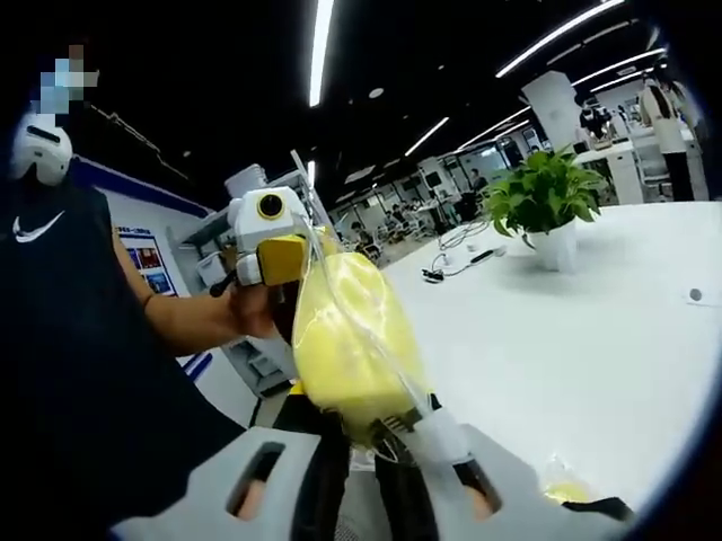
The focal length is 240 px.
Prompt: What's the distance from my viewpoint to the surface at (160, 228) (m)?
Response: 1.77 meters

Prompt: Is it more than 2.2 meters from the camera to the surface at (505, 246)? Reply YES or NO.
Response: NO

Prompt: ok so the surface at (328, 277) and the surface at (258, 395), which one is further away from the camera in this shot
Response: the surface at (258, 395)

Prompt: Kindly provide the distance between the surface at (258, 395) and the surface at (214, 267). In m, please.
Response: 1.46 meters

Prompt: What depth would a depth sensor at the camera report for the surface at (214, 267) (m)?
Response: 1.90 meters

